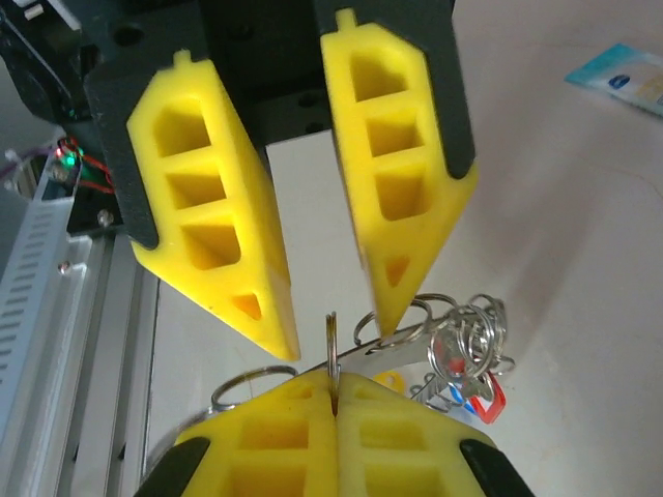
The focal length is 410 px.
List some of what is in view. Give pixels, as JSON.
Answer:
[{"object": "keys", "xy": [467, 353]}, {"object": "thin metal ring", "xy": [332, 337]}]

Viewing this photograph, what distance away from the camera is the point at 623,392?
0.804ft

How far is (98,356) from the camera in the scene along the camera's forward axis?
0.937 feet

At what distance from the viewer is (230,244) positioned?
0.090 m

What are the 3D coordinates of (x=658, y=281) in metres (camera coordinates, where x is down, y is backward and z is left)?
(0.023, -0.286, -0.233)

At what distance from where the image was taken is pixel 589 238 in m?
0.311

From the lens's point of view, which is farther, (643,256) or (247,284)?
(643,256)

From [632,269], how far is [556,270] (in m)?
0.053

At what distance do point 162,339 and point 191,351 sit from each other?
0.084 ft

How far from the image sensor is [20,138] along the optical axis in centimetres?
43.1

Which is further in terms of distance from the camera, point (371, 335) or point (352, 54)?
point (371, 335)

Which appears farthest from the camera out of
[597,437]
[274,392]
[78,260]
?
[78,260]

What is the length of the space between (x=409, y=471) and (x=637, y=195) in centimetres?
37.2

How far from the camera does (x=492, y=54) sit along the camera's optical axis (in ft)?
1.529

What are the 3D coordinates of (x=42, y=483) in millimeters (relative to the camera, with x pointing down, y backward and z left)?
(140, -240, 171)

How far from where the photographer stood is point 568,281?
0.956 ft

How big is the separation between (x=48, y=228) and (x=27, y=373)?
135 millimetres

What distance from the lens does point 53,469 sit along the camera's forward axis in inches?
9.62
